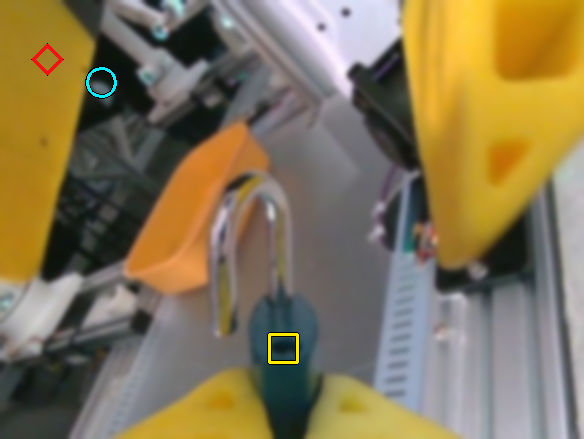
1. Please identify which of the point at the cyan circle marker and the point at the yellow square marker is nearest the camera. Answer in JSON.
{"estimate": "point at the yellow square marker"}
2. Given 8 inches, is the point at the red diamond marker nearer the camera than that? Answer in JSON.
{"estimate": true}
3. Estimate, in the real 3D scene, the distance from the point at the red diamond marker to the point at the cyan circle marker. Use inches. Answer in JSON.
{"estimate_in": 47.1}
